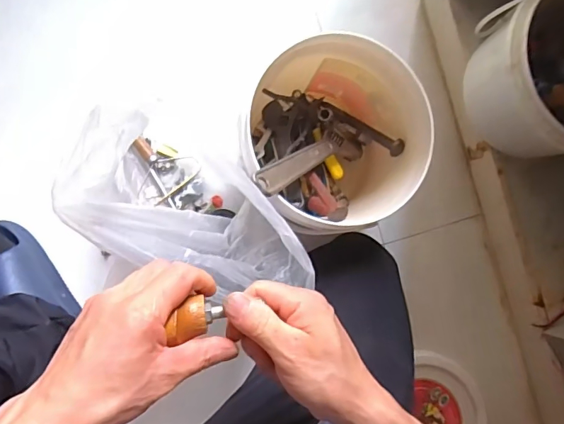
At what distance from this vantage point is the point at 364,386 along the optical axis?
1.070 feet

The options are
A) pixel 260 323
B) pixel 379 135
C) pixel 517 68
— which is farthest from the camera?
pixel 379 135

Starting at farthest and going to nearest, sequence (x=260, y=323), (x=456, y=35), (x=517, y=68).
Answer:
(x=456, y=35), (x=517, y=68), (x=260, y=323)

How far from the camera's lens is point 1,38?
2.174ft

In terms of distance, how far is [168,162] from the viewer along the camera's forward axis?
26.78 inches

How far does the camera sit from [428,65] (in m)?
0.743

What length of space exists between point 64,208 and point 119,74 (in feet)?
1.450

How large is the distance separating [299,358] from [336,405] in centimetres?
4.2

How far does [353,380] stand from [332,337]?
32mm

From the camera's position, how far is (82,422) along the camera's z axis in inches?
10.82

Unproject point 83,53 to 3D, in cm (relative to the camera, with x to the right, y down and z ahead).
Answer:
(-30.1, -24.0, 68.9)

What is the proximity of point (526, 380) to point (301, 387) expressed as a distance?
614 millimetres

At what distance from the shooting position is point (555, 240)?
0.703m

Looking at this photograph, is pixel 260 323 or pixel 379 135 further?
pixel 379 135

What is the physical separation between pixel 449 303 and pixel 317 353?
1.659 ft

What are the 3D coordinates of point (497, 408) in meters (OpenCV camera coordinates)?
(0.352, 0.322, 0.742)

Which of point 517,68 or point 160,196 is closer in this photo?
point 517,68

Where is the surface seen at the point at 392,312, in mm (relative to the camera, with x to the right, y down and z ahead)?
(139, 126, 570)

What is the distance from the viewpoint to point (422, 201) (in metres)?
0.745

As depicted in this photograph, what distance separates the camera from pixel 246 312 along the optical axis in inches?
12.83

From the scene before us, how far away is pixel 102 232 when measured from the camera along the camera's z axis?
1.143 feet

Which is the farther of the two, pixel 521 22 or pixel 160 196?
pixel 160 196

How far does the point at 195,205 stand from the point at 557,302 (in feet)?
1.882
